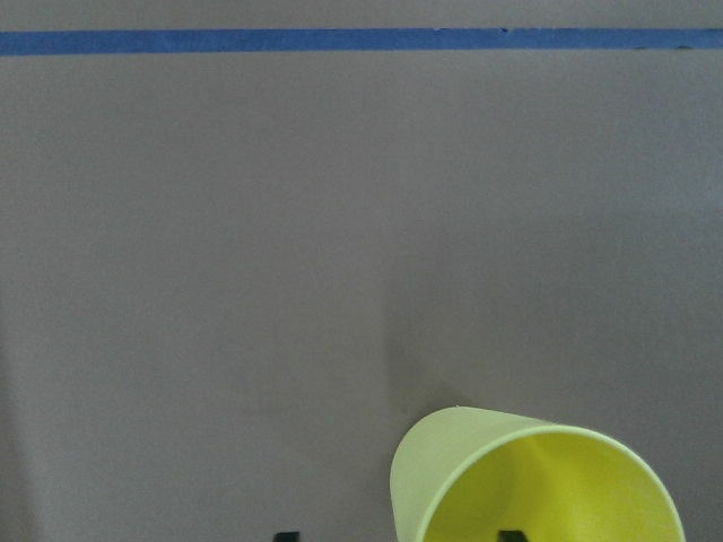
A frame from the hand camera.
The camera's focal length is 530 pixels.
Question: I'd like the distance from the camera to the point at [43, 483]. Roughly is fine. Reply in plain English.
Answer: Estimated at 196 mm.

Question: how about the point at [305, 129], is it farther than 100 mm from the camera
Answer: Yes

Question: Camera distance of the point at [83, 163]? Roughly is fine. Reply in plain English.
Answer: That's 206 mm.

